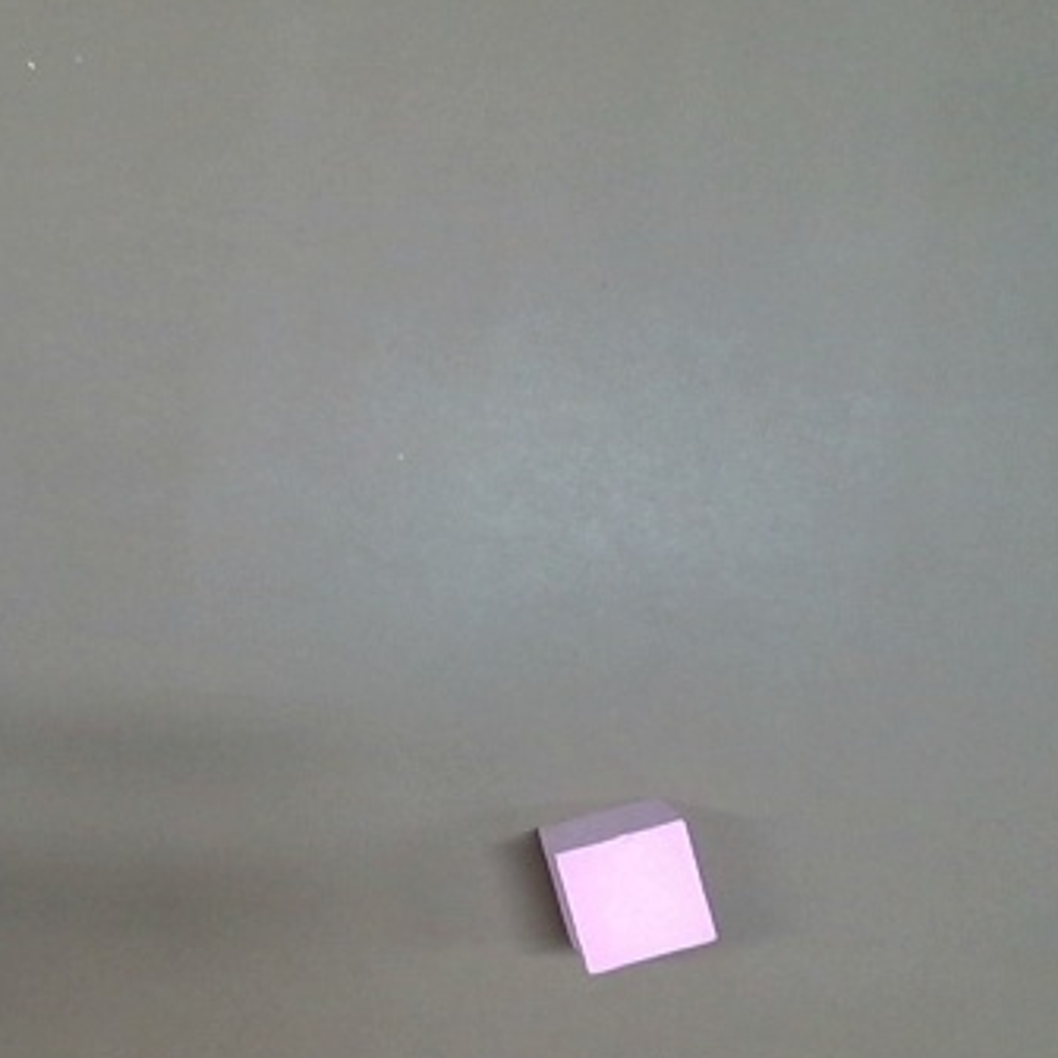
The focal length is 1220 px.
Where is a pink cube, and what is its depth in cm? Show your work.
Pixel: (628, 873)
Edge pixels: (561, 903), (698, 865)
Size in pixels = √((698 − 561)² + (903 − 865)²) = 142 px
Real size ≈ 6.5 cm
Depth = focal length × real size ÷ size in pixels = 1220 × 6.5 ÷ 142 = 55.8 cm
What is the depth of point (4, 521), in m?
0.604
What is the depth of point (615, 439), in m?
0.604
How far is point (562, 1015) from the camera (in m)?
0.621
